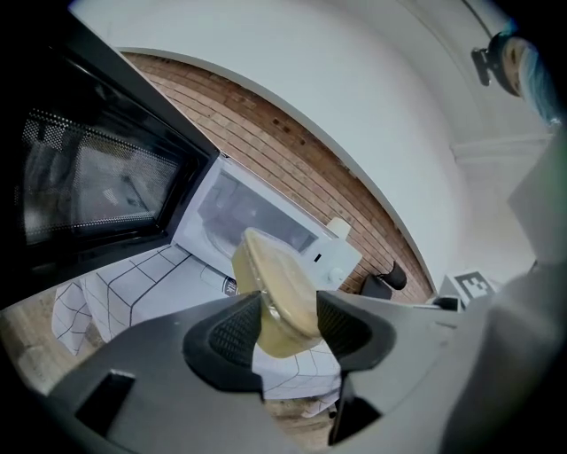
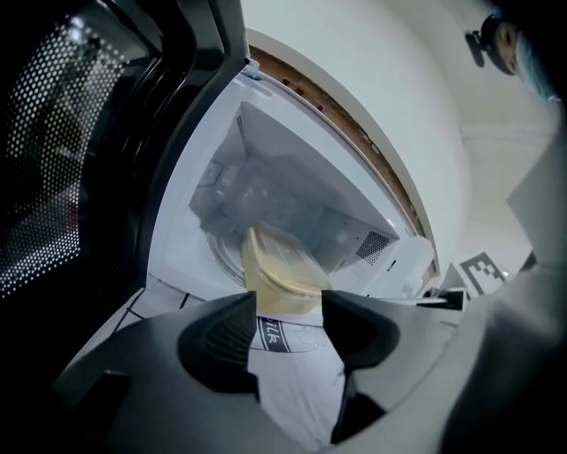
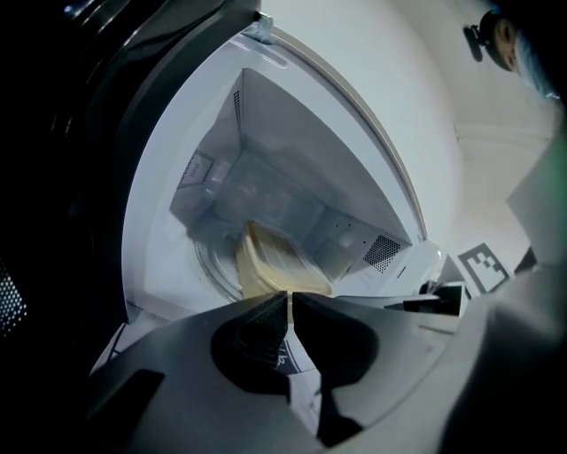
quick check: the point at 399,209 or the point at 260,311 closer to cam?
the point at 260,311
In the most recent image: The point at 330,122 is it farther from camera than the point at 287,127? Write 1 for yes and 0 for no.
0
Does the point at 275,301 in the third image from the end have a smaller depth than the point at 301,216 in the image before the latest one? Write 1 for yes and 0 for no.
1
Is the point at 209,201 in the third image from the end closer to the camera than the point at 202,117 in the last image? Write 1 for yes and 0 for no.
0
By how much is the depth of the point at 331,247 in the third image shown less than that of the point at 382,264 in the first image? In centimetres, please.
69.5 centimeters
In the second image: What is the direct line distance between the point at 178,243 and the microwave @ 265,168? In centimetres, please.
approximately 30.3 centimeters
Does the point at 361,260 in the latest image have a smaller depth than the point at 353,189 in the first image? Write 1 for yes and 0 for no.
1
